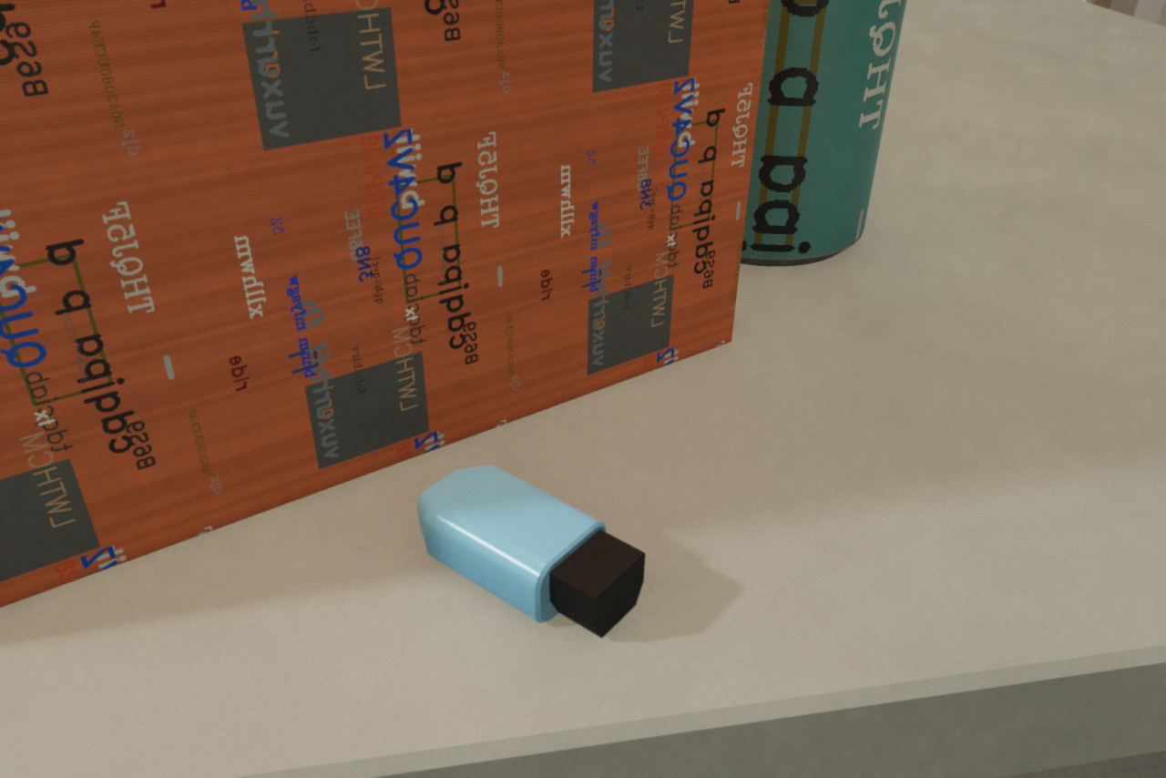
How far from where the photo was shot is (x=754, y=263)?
0.945ft

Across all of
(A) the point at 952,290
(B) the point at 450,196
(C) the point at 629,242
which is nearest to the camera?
(B) the point at 450,196

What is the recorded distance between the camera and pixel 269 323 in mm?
170

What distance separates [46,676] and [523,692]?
78mm

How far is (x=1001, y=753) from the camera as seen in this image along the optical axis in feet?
0.551

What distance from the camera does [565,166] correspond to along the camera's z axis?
192mm

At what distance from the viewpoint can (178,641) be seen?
16.0cm

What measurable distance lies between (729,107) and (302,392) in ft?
0.363

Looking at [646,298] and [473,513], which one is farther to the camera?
[646,298]

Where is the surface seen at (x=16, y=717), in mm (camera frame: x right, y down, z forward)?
(-88, 51, 147)

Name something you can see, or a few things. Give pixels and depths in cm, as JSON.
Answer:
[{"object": "plug", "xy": [530, 548], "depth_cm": 16.1}]

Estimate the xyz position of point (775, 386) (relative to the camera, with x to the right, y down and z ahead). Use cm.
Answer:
(4.7, -0.1, 23.1)

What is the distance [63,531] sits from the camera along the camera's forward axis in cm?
16.6

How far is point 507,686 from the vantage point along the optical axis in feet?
0.502

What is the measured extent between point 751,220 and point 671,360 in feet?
0.211

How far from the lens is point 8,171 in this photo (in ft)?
0.445

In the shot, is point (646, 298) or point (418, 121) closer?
point (418, 121)
